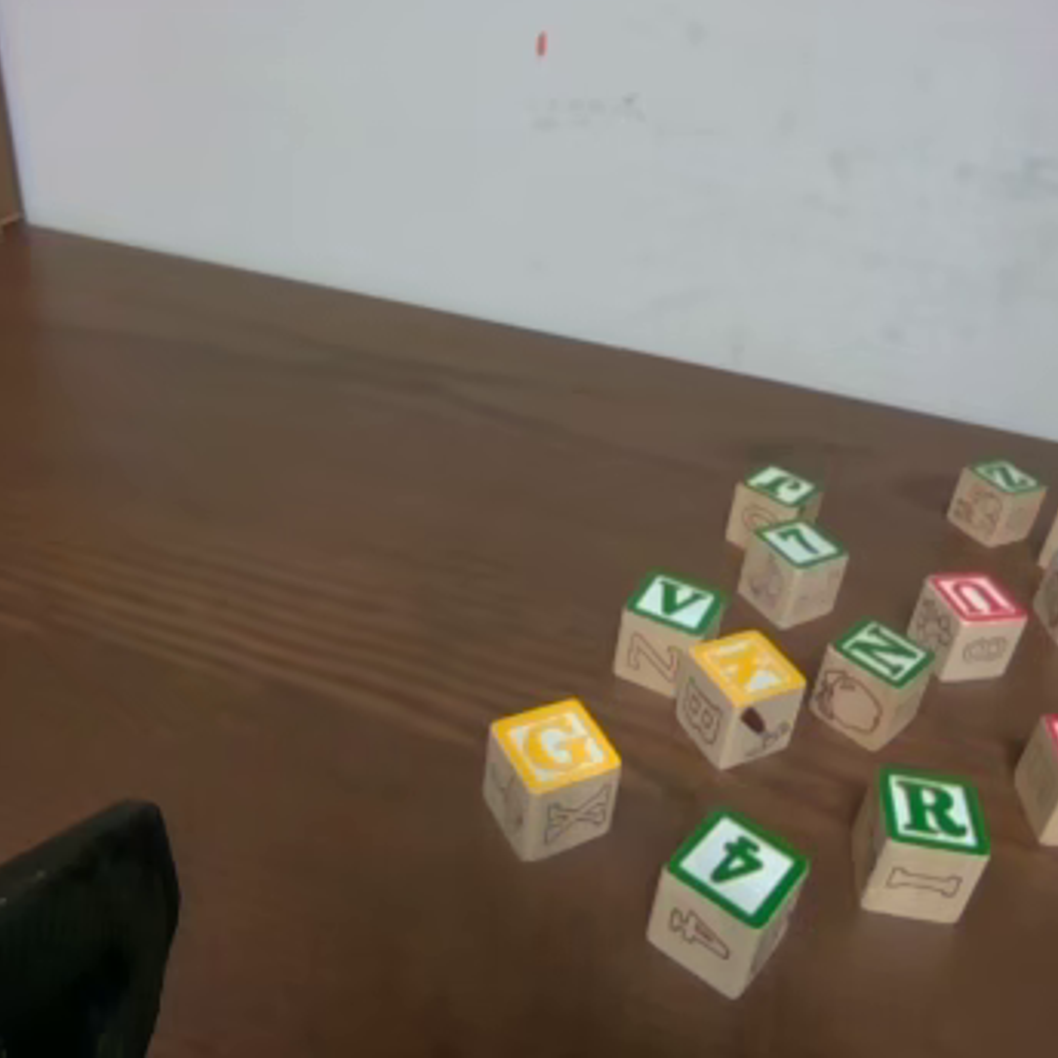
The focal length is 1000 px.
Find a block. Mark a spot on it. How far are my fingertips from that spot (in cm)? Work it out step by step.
Where the fingertips would meet: pixel (618, 859), depth ≈ 9.5 cm
Block: pixel (733, 875), depth ≈ 26.2 cm
Ahead = object depth − fingertip depth = 26.2 − 9.5 = 16.7 cm
Right of the fingertips ≈ 2.9 cm
Down from the fingertips ≈ 6.3 cm
Distance = √(ahead² + right² + down²) = √(16.7² + 2.9² + 6.3²) = 18.1 cm
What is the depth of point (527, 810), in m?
0.280
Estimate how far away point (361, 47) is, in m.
0.580
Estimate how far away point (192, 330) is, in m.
0.568
